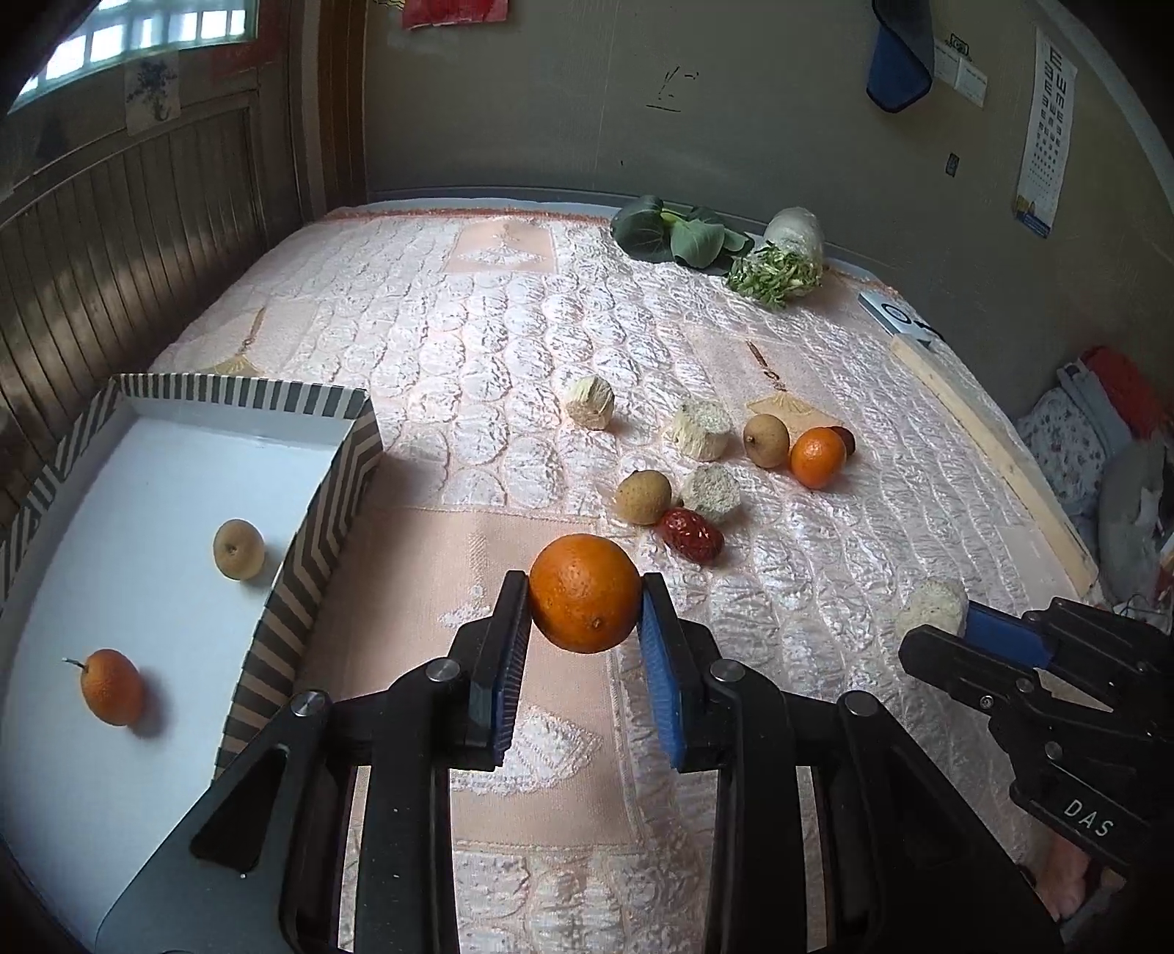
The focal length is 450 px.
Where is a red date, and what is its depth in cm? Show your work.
Position in the image: (687, 531)
Edges: (663, 516), (719, 553)
Size in the image = √((719 − 663)² + (553 − 516)²) = 67 px
True size ≈ 2.8 cm
Distance from the camera = focal length × true size ÷ size in the image = 450 × 2.8 ÷ 67 = 18.8 cm
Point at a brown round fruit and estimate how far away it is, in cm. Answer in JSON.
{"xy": [238, 548], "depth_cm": 13.9}
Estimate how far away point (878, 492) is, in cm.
23.3
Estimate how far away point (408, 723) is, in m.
0.064
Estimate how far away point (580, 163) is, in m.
0.574
